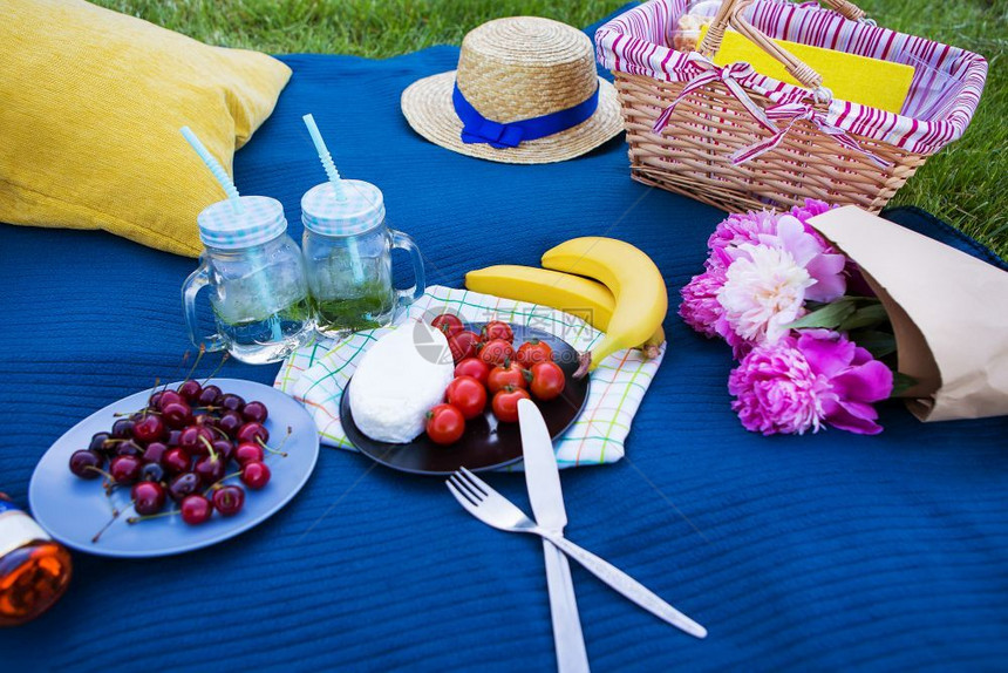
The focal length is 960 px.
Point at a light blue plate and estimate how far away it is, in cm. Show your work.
Position in the image: (167, 534)
Edge pixels: (33, 515), (317, 449)
Size in the image = √((317 - 33)² + (515 - 449)²) = 292 px
Actual size ≈ 21.3 cm
Distance = focal length · actual size / size in the image = 960 · 21.3 / 292 = 70.0 cm
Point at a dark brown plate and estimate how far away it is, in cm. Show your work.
Position in the image: (481, 428)
Edge pixels: (375, 461), (586, 383)
Size in the image = √((586 - 375)² + (461 - 383)²) = 225 px
Actual size ≈ 17.8 cm
Distance = focal length · actual size / size in the image = 960 · 17.8 / 225 = 75.9 cm
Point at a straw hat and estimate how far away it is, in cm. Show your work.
Position in the image: (517, 94)
Edge pixels: (402, 103), (613, 87)
Size in the image = √((613 - 402)² + (103 - 87)²) = 212 px
Actual size ≈ 26.2 cm
Distance = focal length · actual size / size in the image = 960 · 26.2 / 212 = 118.6 cm
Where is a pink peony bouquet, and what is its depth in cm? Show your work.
Position in the image: (794, 326)
Edge pixels: (728, 218), (864, 434)
Size in the image = √((864 - 728)² + (434 - 218)²) = 255 px
Actual size ≈ 21.1 cm
Distance = focal length · actual size / size in the image = 960 · 21.1 / 255 = 79.4 cm
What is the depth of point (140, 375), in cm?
84.2
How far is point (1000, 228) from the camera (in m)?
1.153
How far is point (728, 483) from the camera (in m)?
0.737
